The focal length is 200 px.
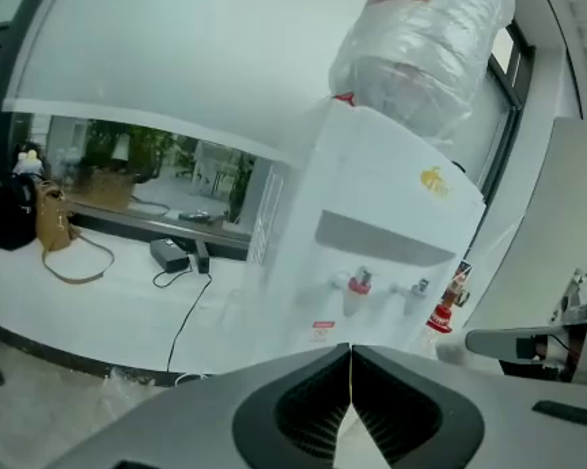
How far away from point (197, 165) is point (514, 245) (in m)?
1.712

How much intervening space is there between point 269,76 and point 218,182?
0.447m

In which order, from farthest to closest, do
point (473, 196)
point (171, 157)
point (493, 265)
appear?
point (493, 265), point (171, 157), point (473, 196)

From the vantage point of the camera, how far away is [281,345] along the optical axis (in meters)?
0.269

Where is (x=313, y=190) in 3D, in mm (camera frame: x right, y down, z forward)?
(16, -38, 178)

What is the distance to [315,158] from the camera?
0.168 metres

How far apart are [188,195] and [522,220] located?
1787 mm

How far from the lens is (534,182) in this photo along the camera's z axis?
69.8 centimetres

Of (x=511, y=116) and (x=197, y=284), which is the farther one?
(x=511, y=116)

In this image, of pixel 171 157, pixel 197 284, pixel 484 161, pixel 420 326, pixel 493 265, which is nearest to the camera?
pixel 420 326

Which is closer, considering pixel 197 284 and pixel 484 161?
pixel 197 284

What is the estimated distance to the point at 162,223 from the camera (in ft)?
2.516

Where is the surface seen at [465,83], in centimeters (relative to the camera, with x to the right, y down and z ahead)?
(22.6, -22.7, 19.0)

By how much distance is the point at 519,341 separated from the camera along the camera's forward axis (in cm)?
9.7

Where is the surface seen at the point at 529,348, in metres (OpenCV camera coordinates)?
(0.199, 0.101, 0.087)

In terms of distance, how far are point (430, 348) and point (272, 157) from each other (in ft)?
2.950

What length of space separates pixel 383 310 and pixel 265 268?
20.7 centimetres

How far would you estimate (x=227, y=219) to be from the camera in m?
0.934

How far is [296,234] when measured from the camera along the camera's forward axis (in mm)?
190

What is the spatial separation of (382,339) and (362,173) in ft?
1.001

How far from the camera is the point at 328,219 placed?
213 mm

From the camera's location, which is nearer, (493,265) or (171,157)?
(171,157)

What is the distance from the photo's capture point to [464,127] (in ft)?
2.776
